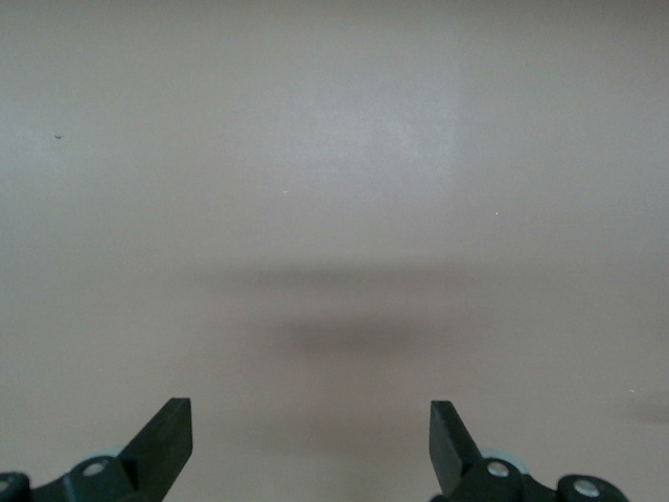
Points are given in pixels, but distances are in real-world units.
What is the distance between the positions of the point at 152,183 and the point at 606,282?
0.621 m

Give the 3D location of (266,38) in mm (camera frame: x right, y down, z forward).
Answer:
(-90, -274, 508)

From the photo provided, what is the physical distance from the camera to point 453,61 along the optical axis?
499 millimetres

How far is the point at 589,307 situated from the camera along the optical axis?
21.12 inches

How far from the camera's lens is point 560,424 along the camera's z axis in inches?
22.17

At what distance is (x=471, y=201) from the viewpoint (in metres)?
0.524

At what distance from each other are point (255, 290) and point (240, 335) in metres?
0.070

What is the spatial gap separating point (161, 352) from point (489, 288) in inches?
18.52

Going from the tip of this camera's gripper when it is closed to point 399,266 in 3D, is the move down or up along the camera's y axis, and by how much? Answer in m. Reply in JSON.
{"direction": "up", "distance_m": 0.048}

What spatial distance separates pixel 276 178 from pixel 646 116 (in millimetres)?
468

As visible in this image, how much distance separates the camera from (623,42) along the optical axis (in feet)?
1.590

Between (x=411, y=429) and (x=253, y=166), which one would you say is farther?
(x=411, y=429)

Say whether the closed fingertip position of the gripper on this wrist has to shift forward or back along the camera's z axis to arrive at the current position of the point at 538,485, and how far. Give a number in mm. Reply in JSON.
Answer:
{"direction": "back", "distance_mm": 59}

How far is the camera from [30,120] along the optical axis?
0.541 m

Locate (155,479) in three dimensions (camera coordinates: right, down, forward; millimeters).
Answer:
(-56, 68, 122)

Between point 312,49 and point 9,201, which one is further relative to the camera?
point 9,201

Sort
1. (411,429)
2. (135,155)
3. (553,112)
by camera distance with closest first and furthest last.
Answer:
(553,112) → (135,155) → (411,429)

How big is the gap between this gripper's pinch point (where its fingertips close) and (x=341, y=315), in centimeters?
39.5

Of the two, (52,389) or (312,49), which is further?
(52,389)

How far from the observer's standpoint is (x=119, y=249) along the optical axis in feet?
1.846

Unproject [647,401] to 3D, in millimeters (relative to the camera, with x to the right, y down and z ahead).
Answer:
(425, 200, 551)

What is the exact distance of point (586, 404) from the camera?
557 millimetres

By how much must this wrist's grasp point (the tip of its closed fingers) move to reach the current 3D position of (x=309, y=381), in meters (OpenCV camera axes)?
(-0.029, 0.117, 0.412)

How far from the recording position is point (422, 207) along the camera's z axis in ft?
1.736

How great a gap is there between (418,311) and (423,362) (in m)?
0.074

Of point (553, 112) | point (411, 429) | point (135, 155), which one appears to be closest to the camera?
point (553, 112)

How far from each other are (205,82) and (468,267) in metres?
0.420
